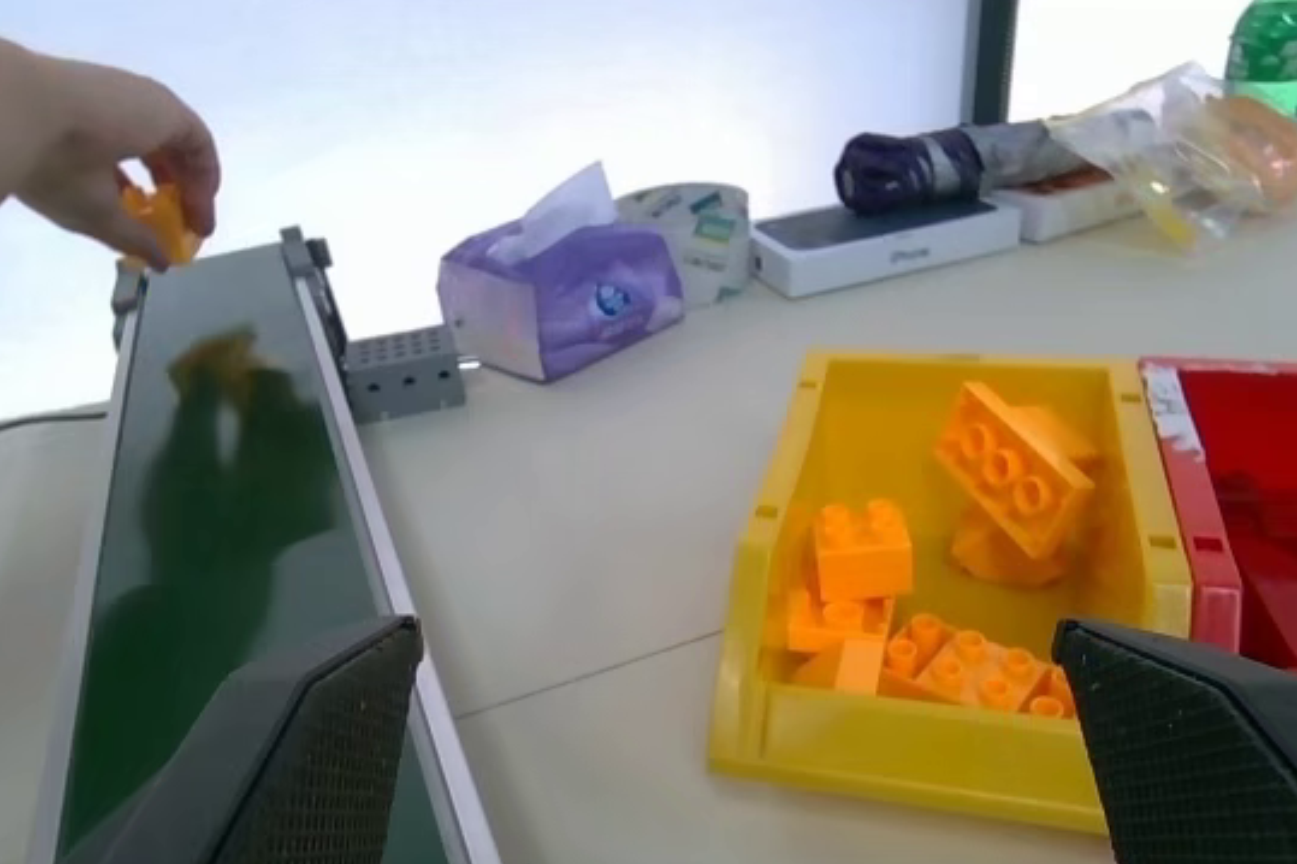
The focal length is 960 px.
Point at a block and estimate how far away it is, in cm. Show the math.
Location: (862, 547)
Endpoints: (817, 554), (911, 545)
Apparent span = sqrt((911 - 817)**2 + (554 - 545)**2) = 94 px
True span ~ 3.1 cm
Depth = focal length * true span / apparent span = 960 * 3.1 / 94 = 31.7 cm
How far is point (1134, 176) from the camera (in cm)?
64.4
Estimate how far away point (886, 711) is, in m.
0.258
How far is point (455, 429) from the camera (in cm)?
53.1
